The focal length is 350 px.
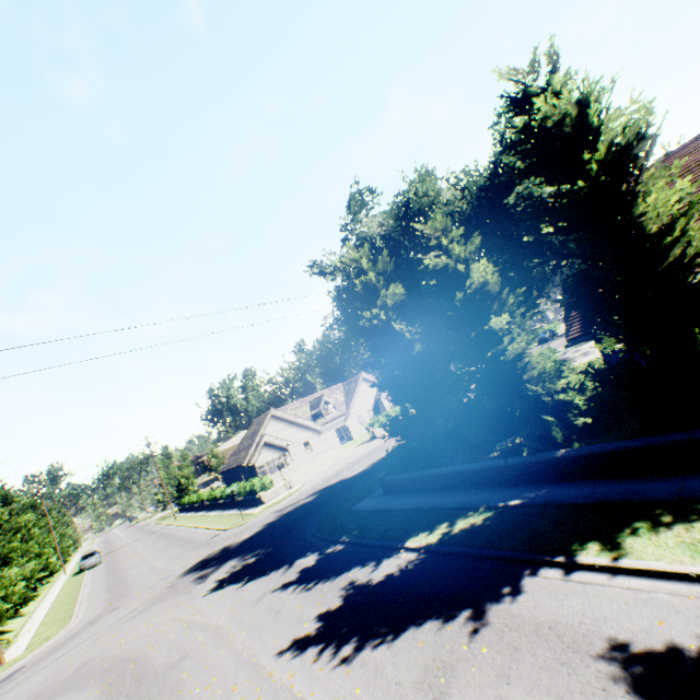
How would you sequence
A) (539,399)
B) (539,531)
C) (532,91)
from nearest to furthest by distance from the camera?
(539,531) → (532,91) → (539,399)

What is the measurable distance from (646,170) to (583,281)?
8.92 meters

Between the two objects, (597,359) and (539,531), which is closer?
(539,531)

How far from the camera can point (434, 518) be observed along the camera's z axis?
11.0m

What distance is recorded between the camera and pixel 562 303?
33.0 feet

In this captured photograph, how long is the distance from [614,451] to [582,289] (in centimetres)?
433

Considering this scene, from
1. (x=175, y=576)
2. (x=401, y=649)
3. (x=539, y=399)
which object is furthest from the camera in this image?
(x=175, y=576)

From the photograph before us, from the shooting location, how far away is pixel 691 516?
20.6 feet

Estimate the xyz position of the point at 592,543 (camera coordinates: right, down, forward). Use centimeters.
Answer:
(469, 374, 678)

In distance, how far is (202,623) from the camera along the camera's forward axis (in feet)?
37.7

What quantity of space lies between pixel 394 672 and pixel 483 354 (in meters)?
8.23

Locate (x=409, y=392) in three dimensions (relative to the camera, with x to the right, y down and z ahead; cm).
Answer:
(238, 168, 1398)

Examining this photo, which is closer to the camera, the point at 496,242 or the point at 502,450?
the point at 502,450

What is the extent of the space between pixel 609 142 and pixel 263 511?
26.7m

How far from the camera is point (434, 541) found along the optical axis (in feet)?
31.5

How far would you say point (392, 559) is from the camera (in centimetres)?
998

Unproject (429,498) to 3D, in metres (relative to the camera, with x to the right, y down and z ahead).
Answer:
(2.94, 5.50, 12.98)

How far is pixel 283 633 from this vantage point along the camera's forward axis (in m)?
8.77

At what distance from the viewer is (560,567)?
6.72m

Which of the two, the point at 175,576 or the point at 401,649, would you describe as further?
the point at 175,576

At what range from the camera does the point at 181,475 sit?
58750 millimetres

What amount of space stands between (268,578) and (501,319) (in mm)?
12240

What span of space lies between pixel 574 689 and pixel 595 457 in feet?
19.4
